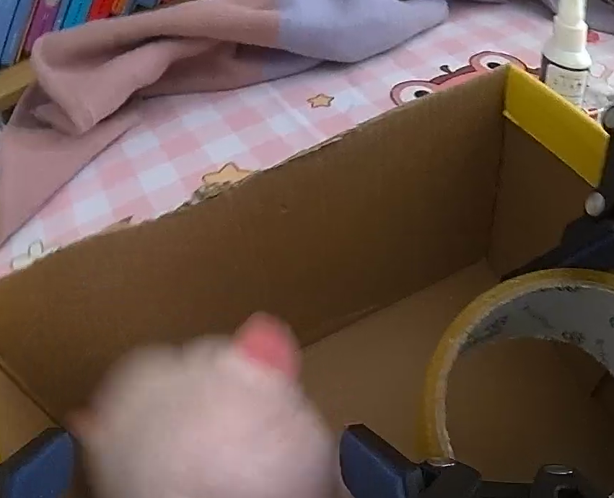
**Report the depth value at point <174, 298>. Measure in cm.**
19.4cm.

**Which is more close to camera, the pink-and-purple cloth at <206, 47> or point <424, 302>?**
Point <424, 302>.

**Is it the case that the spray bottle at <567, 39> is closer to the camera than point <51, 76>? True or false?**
True.

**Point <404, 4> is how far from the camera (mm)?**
448mm.

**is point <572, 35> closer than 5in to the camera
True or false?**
False.

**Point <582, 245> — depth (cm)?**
14.2cm.

